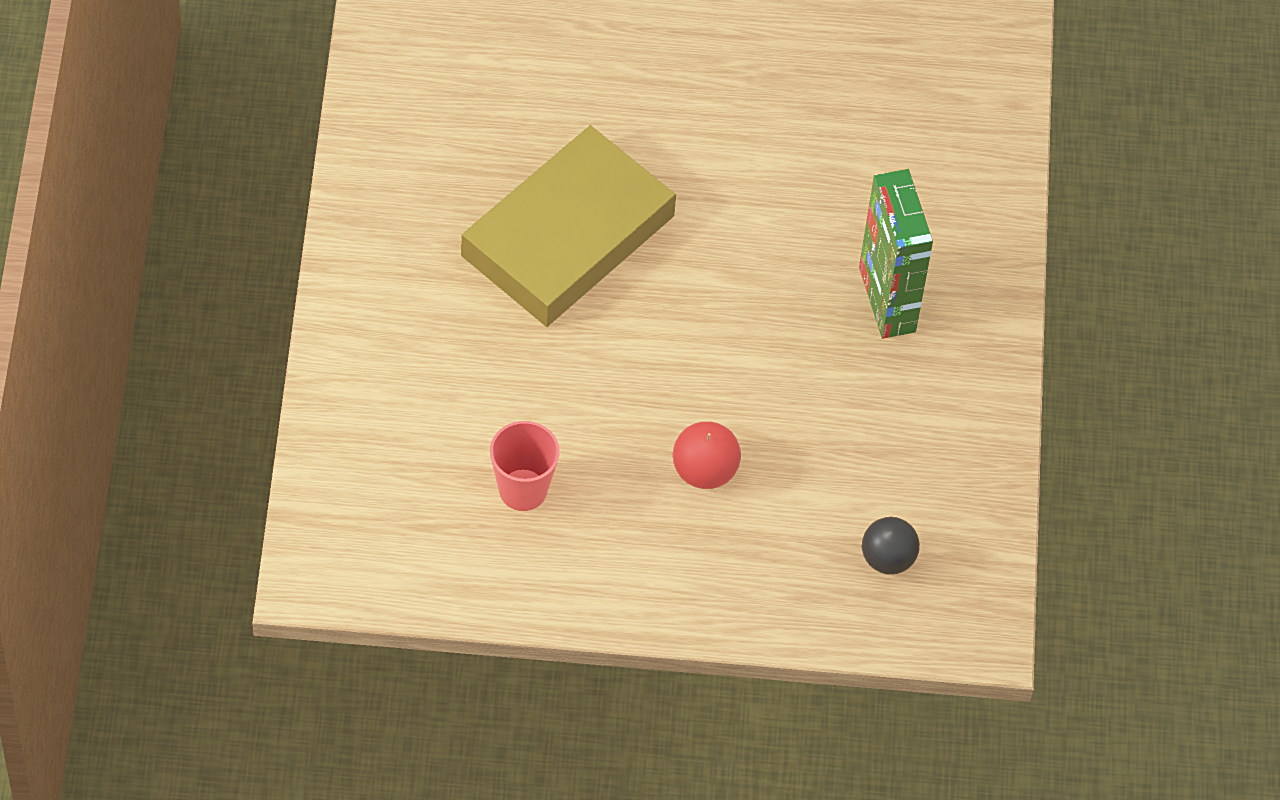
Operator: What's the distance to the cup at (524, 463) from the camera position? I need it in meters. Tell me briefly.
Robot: Roughly 4.24 meters.
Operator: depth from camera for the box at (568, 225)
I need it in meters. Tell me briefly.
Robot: 4.35 meters from the camera.
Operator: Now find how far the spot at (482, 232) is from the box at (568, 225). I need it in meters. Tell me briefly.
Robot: Best guess: 0.09 meters.
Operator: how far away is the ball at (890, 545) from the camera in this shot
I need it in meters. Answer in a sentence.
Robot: The depth is 4.16 meters.
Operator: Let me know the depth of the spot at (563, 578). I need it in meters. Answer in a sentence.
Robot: It's 4.19 meters away.
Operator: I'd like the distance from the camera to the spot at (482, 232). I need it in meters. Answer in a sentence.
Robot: I'd estimate 4.34 meters.
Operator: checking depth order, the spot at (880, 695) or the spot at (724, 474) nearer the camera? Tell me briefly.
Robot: the spot at (724, 474)
